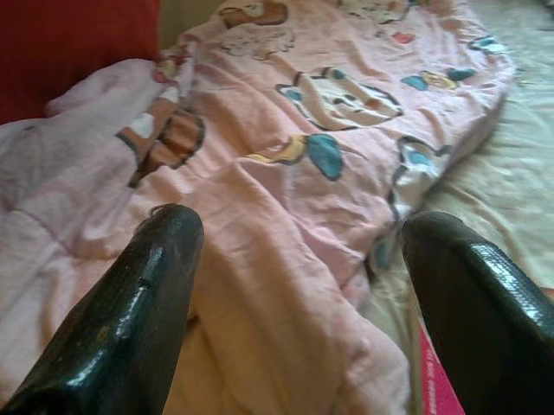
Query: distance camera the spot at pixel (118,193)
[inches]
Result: Roughly 15 inches.
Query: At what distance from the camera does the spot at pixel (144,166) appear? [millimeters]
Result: Around 429 millimeters.
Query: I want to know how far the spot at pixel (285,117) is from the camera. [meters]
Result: 0.49 meters, roughly.
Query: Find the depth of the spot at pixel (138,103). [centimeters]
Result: 47 centimeters, roughly.
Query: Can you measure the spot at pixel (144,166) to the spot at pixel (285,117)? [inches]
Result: Roughly 8 inches.
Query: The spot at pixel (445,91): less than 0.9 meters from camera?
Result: yes
